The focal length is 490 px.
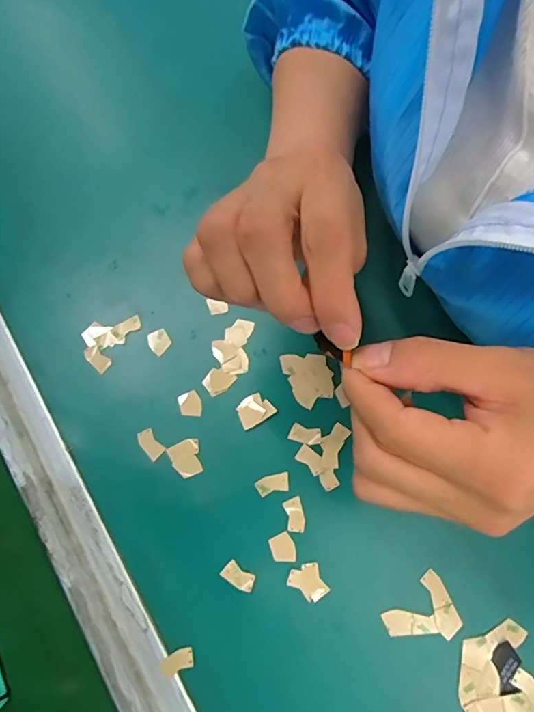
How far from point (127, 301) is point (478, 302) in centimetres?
23.8

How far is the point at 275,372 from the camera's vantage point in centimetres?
33.0

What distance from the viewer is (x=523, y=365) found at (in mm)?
173

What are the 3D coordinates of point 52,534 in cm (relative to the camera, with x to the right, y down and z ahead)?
(-13.3, 11.1, 31.2)

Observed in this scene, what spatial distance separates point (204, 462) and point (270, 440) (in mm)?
45

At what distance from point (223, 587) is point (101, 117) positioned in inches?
25.76

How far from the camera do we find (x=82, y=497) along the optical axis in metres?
0.317

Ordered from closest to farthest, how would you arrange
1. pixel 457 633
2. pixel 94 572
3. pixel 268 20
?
pixel 457 633
pixel 94 572
pixel 268 20

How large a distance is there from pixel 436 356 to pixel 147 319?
229mm

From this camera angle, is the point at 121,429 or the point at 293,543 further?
the point at 121,429

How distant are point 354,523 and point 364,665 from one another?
0.078 metres

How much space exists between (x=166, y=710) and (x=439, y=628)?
16.3cm

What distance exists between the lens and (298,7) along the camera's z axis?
30.3cm

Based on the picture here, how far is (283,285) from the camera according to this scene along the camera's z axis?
0.178 m

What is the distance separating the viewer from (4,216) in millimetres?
403

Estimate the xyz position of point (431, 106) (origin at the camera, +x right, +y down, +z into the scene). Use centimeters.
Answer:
(6.4, -9.6, 18.8)

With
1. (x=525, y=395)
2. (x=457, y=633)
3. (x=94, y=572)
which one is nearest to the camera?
(x=525, y=395)

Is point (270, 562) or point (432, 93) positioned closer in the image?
point (432, 93)

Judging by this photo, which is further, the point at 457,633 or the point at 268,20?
the point at 268,20

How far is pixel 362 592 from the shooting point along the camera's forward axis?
28.1 centimetres

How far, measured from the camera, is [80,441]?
32.4 centimetres

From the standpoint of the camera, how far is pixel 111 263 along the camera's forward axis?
1.205 feet

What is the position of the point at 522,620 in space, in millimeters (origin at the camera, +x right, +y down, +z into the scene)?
(148, 154, 267)
